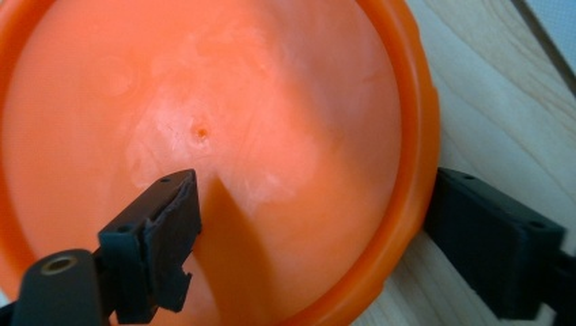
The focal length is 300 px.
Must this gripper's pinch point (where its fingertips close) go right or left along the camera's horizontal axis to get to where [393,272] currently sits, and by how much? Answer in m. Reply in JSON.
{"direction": "right", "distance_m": 0.022}

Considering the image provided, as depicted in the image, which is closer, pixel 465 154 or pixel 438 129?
pixel 438 129

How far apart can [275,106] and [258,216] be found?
0.033 metres

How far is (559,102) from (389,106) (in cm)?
6.5

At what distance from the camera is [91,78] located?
9.7 centimetres

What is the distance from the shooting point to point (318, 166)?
0.281 ft

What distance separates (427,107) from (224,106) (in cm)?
5.8

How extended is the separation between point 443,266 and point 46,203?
12.4cm

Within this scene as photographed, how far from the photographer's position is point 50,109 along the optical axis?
0.098 metres

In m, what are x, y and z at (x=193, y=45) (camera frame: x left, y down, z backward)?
(0.030, -0.038, -0.094)

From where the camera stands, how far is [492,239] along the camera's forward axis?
64mm

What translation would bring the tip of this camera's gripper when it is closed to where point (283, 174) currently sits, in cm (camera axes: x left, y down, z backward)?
(1.0, -0.3, 2.6)

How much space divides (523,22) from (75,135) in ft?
0.520

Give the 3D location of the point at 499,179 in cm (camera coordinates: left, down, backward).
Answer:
(-7.2, 0.6, -9.9)

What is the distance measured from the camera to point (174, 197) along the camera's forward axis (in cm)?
7.3

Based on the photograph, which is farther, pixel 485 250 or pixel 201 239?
pixel 201 239

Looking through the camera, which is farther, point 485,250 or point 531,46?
point 531,46

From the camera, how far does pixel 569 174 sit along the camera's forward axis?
0.319 feet

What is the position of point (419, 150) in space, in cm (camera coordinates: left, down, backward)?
(-3.5, -0.3, -7.9)

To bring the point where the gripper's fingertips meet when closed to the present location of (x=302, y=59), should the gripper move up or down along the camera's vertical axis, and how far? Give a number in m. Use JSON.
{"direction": "up", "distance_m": 0.038}

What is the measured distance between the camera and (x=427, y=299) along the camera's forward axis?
9.2 centimetres

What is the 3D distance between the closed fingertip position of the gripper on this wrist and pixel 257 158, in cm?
3.1

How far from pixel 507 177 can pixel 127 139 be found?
0.414 feet

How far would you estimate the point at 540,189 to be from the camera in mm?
98

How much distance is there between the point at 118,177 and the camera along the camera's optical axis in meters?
0.093
